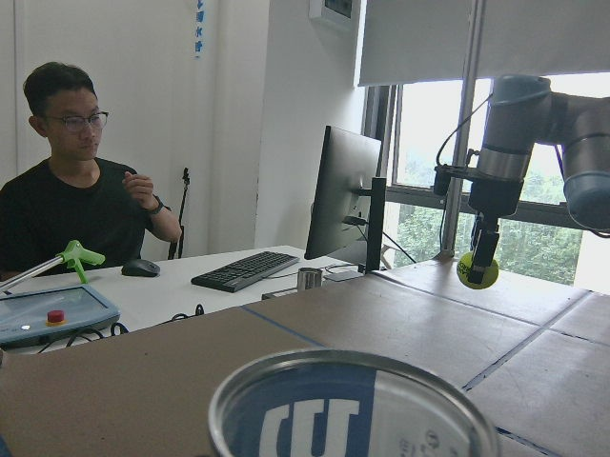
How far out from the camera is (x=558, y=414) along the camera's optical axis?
52.4 cm

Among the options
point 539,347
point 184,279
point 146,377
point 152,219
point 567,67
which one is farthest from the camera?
point 567,67

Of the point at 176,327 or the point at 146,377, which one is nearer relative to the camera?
the point at 146,377

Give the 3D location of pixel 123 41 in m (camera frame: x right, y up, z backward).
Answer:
(-0.994, 1.038, -2.417)

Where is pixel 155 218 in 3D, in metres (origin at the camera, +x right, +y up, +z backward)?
(-0.493, 0.042, -1.460)

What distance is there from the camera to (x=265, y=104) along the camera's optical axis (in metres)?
2.379

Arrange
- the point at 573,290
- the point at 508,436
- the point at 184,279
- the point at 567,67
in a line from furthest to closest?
the point at 567,67, the point at 184,279, the point at 573,290, the point at 508,436

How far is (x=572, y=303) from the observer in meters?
0.990

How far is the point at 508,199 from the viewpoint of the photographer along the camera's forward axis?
2.154ft

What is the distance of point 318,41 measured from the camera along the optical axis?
2590 millimetres

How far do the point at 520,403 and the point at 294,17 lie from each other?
7.760ft

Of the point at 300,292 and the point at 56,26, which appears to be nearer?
the point at 300,292

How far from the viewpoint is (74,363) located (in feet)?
1.808

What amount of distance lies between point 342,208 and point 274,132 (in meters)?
1.405

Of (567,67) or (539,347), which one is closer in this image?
(539,347)

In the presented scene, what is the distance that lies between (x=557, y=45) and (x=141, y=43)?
2.147m

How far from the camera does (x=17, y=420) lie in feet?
1.416

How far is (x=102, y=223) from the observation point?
1317mm

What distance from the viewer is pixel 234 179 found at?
2.533m

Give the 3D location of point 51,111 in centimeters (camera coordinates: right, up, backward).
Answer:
(-64.8, 30.5, -113.0)

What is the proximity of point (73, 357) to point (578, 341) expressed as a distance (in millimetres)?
794

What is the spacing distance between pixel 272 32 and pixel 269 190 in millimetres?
836

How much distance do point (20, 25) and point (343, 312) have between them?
2207mm
